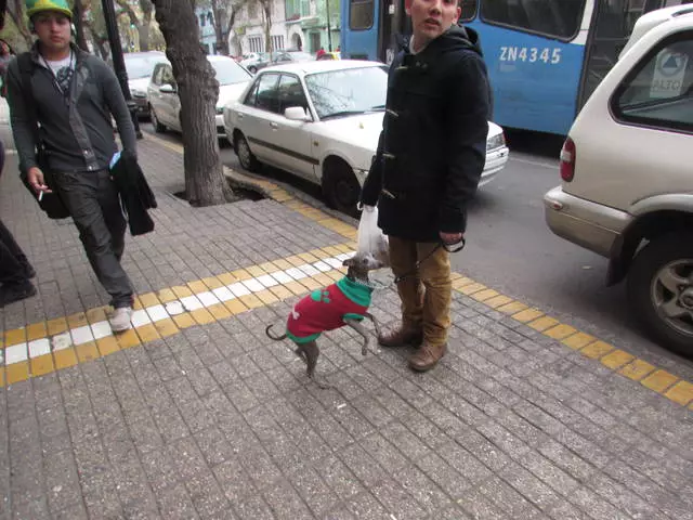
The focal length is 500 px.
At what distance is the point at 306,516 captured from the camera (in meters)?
2.07

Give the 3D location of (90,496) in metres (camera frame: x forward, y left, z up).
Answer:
(2.18, 1.12, -1.03)

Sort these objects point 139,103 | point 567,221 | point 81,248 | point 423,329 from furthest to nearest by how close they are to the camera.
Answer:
point 139,103, point 81,248, point 567,221, point 423,329

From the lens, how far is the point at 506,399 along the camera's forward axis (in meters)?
2.71

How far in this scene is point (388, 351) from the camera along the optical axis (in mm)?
3184

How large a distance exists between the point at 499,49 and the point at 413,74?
7.39 metres

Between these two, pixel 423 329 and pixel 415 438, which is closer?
pixel 415 438

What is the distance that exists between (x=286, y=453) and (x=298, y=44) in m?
60.1

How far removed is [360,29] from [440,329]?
10252mm

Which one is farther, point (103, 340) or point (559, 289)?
point (559, 289)

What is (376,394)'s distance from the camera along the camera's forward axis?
9.12ft

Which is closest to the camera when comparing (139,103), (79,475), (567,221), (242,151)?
(79,475)

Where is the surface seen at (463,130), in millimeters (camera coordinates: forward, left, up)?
(2346, -552, 608)

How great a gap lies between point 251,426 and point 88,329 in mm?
1640

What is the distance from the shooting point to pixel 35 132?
313 centimetres

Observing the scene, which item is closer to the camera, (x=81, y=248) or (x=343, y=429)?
(x=343, y=429)

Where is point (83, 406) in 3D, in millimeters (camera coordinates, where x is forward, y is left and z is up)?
(2725, 1433, -801)

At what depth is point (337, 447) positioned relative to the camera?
2406 mm

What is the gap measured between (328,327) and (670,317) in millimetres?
2201

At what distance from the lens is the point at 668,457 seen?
2.33 meters

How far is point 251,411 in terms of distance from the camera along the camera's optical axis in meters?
2.67

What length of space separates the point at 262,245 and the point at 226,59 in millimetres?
8108

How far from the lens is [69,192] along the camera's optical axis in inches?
127
